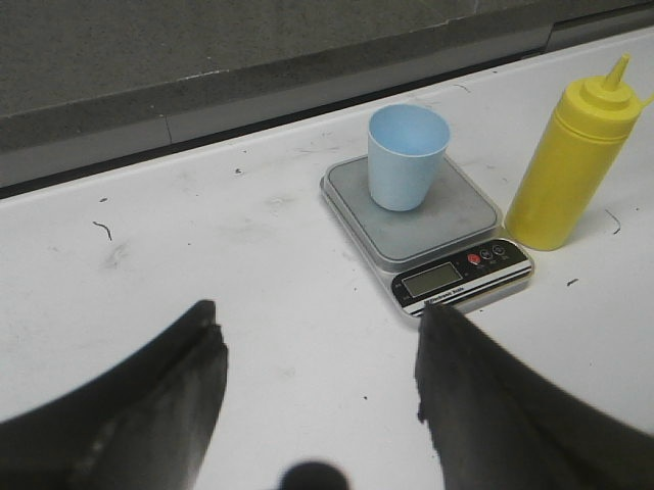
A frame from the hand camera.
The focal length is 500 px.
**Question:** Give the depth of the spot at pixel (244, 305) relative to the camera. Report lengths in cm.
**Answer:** 45.9 centimeters

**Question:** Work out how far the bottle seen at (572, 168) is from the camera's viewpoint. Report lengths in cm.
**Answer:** 43.9 centimeters

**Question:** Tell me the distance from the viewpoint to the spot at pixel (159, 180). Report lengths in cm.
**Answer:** 56.8 centimeters

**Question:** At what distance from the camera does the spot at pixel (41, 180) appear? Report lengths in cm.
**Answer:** 55.2 centimeters

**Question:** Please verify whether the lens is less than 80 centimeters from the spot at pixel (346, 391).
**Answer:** yes

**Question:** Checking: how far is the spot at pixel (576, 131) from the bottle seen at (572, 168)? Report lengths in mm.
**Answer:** 38 millimeters

